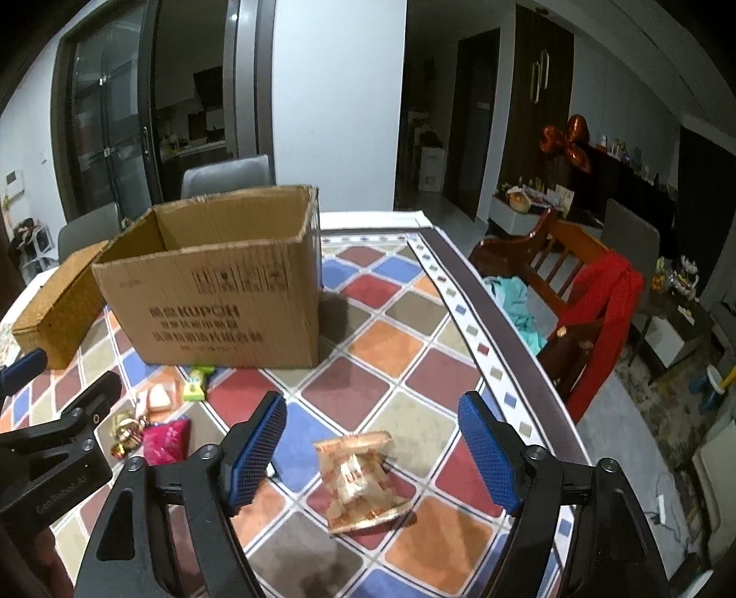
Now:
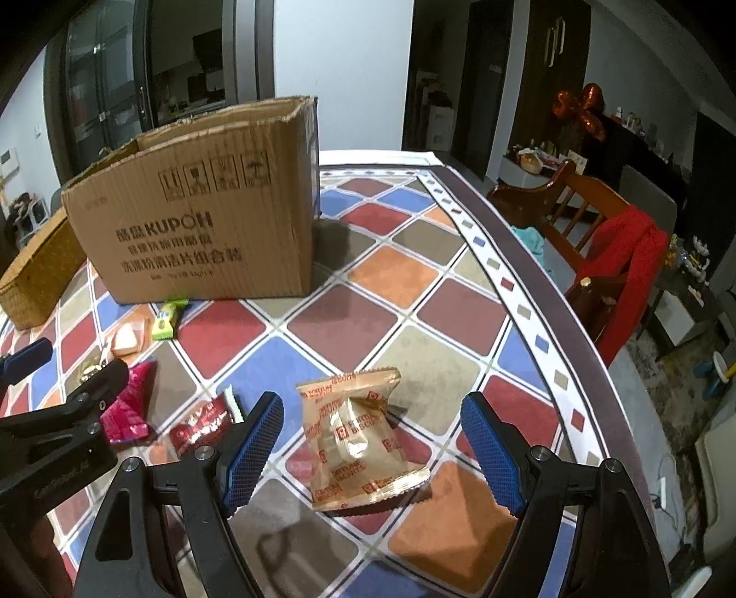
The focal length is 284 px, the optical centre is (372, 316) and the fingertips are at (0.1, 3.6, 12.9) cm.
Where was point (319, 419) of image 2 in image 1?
[333, 468]
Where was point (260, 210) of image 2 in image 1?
[279, 307]
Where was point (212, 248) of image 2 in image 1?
[238, 331]
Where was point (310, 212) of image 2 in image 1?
[316, 296]
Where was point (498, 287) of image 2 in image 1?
[475, 352]
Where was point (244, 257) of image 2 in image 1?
[265, 339]
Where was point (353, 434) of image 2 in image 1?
[358, 478]
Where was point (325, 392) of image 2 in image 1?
[335, 447]
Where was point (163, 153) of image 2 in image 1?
[196, 256]
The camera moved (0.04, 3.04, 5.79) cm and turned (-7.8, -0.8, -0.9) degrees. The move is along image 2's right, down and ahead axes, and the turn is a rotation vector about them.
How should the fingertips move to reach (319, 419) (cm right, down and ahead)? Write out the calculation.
Same point in image 1: (333, 468)
Lens distortion: too large to triangulate
Estimated depth ≈ 14.4 cm
Right of the camera ≈ -2.8 cm
Down from the camera ≈ 5.5 cm
Offset = (right, down, depth) - fingertips = (-2.8, 5.5, 14.4) - (0.1, 3.6, 12.9) = (-2.9, 1.9, 1.5) cm
Would closing now pinch that exact spot? no
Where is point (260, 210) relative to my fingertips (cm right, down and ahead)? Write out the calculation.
Same point in image 1: (279, 307)
Lens distortion: too large to triangulate
Estimated depth ≈ 16.8 cm
Right of the camera ≈ -7.4 cm
Down from the camera ≈ -7.0 cm
Offset = (right, down, depth) - fingertips = (-7.4, -7.0, 16.8) - (0.1, 3.6, 12.9) = (-7.5, -10.6, 3.9) cm
Would closing now pinch that exact spot? no
